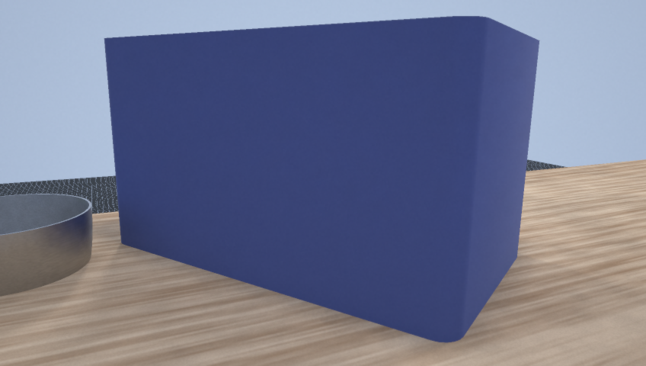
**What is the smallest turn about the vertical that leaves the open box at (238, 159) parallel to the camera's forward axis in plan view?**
Approx. 57 degrees.

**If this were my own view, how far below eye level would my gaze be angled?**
Approx. 12 degrees.

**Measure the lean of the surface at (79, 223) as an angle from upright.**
Approx. 1 degree.

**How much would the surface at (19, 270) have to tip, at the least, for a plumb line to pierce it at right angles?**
Approx. 83 degrees.

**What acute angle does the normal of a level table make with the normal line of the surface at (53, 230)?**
Approx. 89 degrees.

